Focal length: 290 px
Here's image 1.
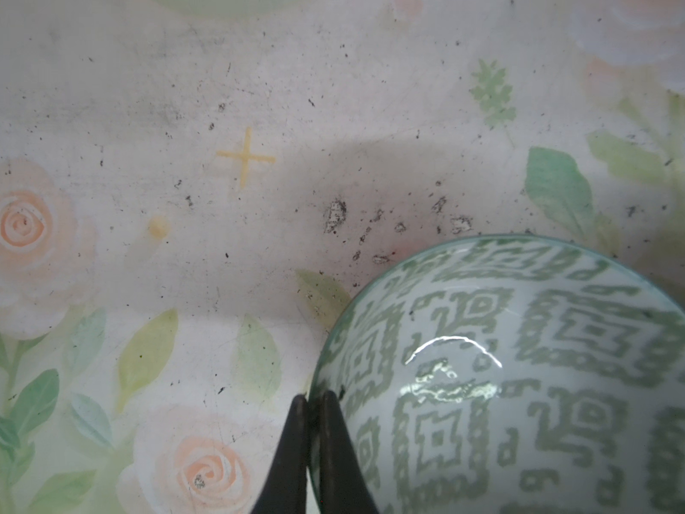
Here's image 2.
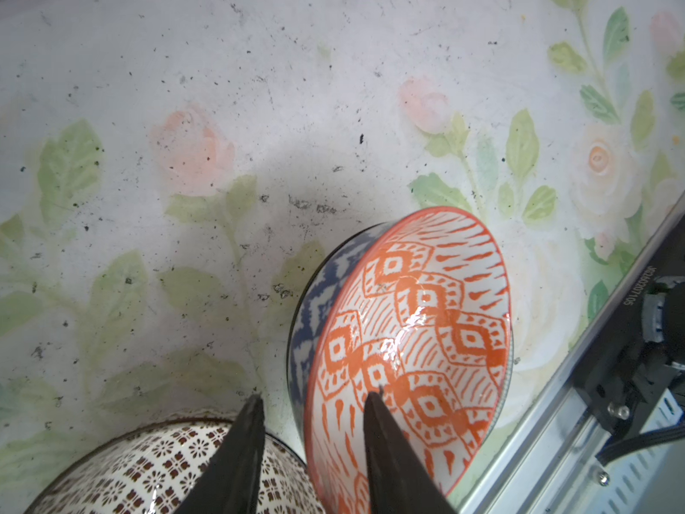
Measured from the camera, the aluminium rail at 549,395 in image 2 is 24.2 cm away.
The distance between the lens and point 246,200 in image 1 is 15.9 cm.
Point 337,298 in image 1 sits 16.5 cm from the camera.
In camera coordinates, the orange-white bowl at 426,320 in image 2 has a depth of 16.8 cm.
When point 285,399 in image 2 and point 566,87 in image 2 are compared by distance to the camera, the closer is point 285,399 in image 2.
